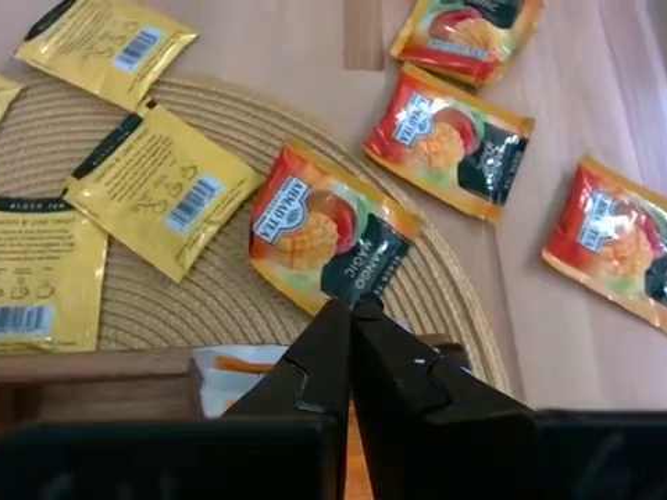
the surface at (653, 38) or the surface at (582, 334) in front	the surface at (582, 334)
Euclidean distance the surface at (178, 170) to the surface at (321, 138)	72 millimeters
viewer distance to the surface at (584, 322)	212 millimeters
